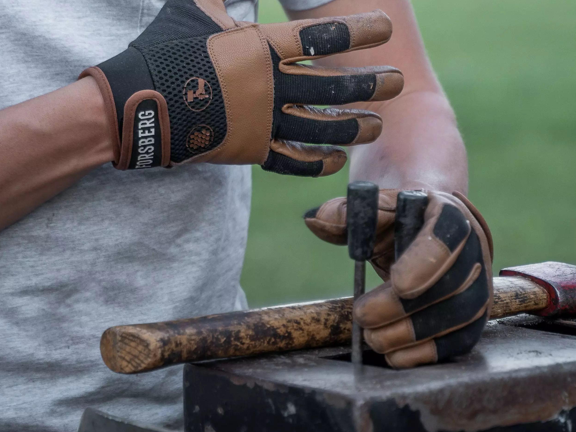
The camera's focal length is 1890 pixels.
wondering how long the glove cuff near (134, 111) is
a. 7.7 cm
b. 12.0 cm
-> a.
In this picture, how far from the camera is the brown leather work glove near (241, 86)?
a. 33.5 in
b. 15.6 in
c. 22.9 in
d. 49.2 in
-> d.
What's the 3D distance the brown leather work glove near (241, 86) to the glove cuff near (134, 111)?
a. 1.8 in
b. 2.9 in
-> b.
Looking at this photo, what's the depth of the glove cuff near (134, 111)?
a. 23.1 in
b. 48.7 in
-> b.
